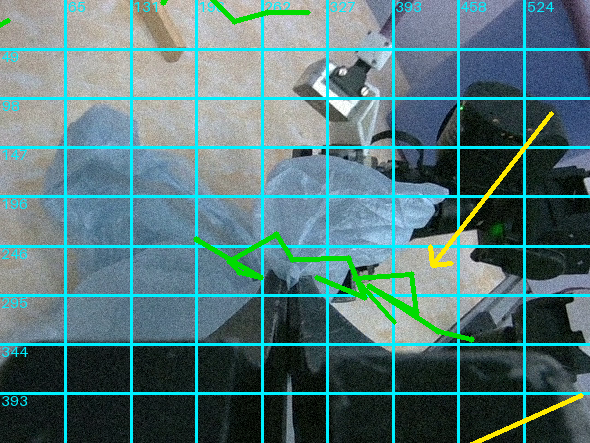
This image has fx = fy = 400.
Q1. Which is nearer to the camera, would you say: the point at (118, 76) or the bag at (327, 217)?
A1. bag at (327, 217)

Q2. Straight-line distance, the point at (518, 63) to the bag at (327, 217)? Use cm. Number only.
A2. 47.3

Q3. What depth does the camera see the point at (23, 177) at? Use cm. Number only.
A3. 27.4

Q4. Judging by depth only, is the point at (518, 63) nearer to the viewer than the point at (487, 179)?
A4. No

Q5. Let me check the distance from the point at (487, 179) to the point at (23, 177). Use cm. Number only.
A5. 31.9

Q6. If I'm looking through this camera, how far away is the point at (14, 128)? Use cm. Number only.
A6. 28.3

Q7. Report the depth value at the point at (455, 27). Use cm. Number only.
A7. 75.8

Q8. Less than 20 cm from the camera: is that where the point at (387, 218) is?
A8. Yes

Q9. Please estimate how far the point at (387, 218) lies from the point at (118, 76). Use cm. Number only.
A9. 32.0

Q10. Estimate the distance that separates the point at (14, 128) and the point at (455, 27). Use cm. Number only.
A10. 76.0

